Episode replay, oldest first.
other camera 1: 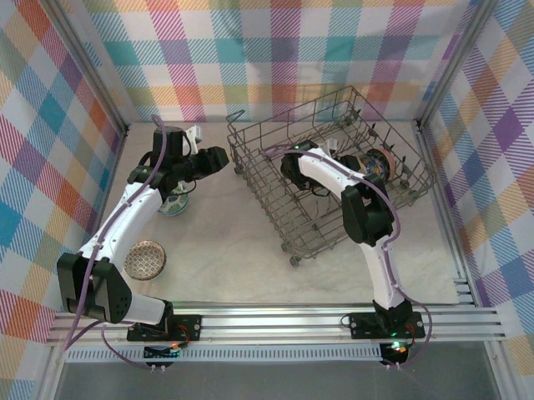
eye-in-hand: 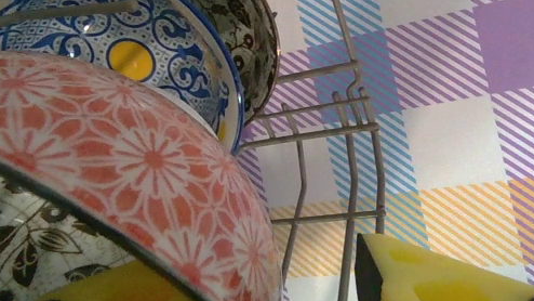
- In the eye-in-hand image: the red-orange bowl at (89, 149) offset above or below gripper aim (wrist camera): Up 38 mm
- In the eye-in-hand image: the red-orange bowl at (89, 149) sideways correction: Left 31 mm
